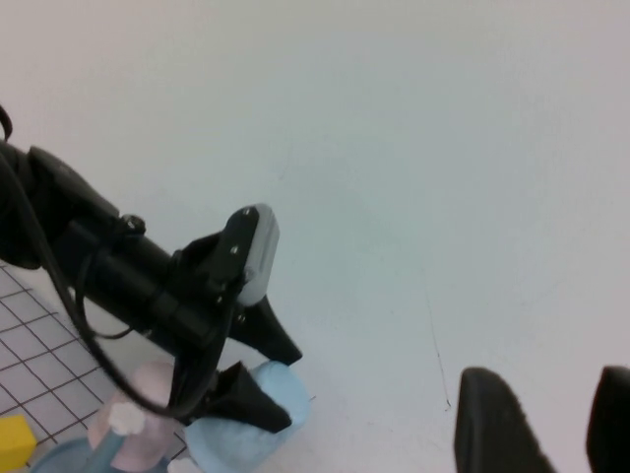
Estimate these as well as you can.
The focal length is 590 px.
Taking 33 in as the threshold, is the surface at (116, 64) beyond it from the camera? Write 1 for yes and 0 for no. 0
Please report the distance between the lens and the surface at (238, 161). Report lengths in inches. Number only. 20.5
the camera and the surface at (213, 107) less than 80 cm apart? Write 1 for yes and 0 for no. 1
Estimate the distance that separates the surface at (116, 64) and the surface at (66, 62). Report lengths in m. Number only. 0.063
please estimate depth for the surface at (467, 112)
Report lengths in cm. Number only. 42.3
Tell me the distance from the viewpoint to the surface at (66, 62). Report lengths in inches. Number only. 23.0
